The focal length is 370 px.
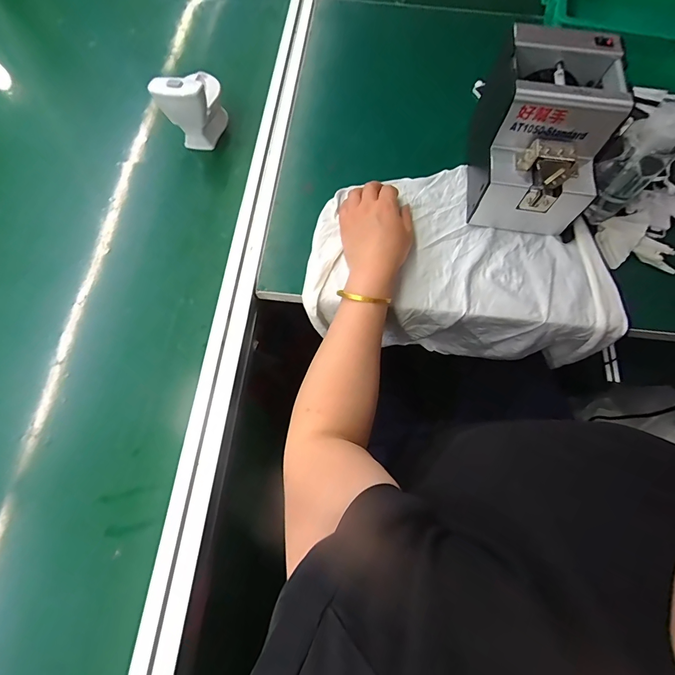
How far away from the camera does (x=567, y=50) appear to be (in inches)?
16.39

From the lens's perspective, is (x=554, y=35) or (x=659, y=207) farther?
(x=659, y=207)

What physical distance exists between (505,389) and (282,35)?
876mm

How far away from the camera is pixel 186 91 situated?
1.501ft

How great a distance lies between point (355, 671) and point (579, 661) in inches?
3.19

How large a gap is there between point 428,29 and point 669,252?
0.54 m

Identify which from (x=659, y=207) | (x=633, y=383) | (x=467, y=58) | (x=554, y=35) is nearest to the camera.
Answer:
(x=554, y=35)

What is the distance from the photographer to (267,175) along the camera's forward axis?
0.52m

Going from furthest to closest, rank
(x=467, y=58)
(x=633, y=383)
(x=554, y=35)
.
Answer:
(x=633, y=383) > (x=467, y=58) > (x=554, y=35)

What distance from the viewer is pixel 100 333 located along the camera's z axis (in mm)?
448

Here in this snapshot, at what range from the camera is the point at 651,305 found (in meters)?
0.46

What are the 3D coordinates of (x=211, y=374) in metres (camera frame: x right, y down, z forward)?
(-0.147, 0.043, 0.428)

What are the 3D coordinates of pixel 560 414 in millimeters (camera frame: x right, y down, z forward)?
(540, 187, 889)

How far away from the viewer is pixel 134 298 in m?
0.48

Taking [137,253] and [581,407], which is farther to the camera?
[581,407]

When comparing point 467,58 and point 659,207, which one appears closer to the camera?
point 659,207

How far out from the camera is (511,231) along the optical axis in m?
0.49

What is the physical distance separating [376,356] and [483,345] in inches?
9.32

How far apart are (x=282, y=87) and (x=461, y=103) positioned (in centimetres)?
29.8

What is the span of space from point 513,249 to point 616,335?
164mm

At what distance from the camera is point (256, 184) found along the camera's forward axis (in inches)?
20.22

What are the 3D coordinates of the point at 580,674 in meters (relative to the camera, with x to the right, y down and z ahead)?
(0.085, 0.117, 0.128)

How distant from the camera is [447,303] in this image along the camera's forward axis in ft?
1.50
